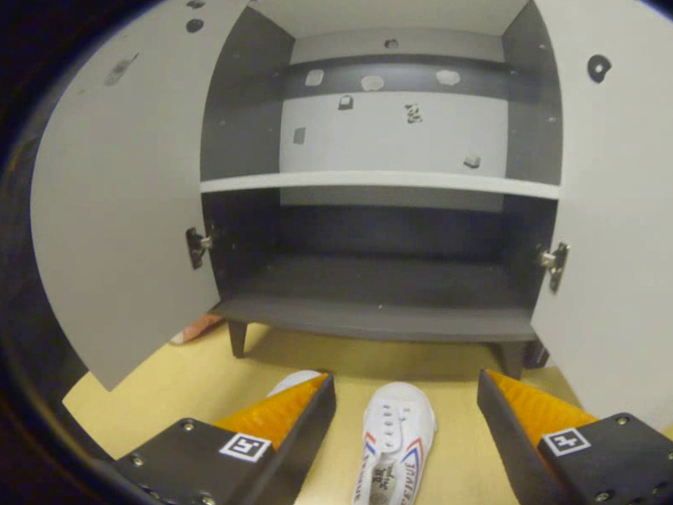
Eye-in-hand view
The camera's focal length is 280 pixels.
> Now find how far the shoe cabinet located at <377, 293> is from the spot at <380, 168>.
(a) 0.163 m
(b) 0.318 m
(b) 0.318 m
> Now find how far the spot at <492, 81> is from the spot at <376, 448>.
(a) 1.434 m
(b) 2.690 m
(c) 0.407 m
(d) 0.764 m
(d) 0.764 m
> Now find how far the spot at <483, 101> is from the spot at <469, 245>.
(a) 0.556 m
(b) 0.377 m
(b) 0.377 m
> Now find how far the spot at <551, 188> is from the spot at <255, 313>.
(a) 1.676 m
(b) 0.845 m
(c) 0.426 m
(c) 0.426 m
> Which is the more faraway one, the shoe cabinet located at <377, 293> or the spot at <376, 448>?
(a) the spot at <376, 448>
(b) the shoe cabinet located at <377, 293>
(b) the shoe cabinet located at <377, 293>
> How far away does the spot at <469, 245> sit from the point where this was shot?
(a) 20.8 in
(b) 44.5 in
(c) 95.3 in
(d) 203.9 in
(a) 20.8 in
